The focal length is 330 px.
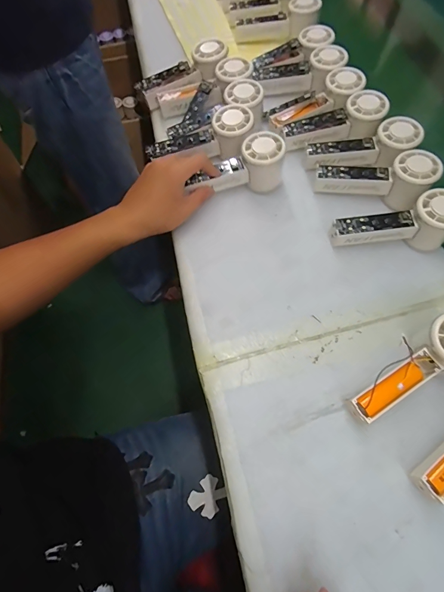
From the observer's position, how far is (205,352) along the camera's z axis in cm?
37.9

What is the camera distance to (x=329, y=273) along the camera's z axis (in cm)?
42.9

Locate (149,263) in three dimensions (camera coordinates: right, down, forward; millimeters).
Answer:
(-242, -109, 1113)

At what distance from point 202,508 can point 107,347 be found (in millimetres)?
678

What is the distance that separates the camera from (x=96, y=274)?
3.489ft

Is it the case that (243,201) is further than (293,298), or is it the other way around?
(243,201)

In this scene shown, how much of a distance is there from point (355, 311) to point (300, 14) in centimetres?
55.4

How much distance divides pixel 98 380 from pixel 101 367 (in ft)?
0.12

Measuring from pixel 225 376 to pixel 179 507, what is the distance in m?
0.23

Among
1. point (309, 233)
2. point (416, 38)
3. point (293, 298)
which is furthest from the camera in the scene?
point (416, 38)

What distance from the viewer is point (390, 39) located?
5.216 feet

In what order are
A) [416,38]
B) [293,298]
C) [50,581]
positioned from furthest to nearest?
[416,38] > [293,298] > [50,581]

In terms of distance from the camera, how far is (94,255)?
40.6 centimetres

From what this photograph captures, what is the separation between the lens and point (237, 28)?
0.62m

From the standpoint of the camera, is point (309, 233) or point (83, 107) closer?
point (309, 233)

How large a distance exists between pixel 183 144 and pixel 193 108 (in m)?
0.10

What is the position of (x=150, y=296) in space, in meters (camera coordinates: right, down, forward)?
(-0.250, 0.001, 1.169)

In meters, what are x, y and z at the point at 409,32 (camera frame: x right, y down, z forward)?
(0.912, -1.285, 1.625)

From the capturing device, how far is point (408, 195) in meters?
0.45

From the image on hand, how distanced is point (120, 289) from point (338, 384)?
906mm

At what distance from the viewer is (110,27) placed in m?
1.43

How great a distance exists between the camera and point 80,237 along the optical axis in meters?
0.39
